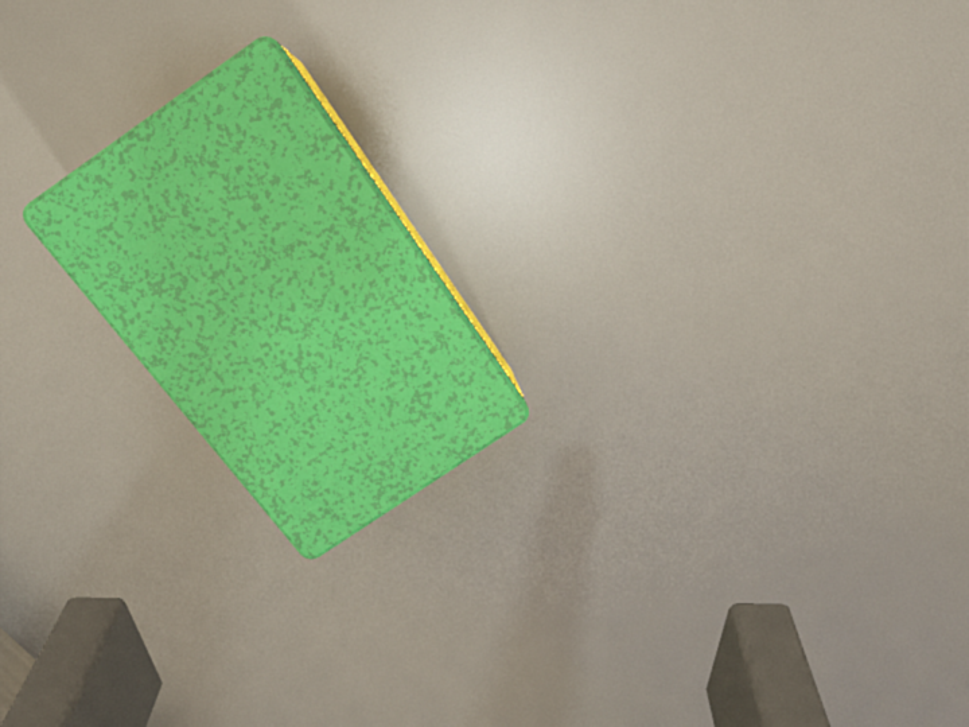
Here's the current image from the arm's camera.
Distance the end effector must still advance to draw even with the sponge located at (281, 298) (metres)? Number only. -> 0.060
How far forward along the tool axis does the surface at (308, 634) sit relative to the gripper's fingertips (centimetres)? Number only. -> 5.4
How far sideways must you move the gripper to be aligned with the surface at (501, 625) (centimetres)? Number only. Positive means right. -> +1.1
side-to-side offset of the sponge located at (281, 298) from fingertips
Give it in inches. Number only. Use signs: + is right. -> -1.2
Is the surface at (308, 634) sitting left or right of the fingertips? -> left
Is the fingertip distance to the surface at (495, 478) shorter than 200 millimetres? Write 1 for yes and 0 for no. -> 1
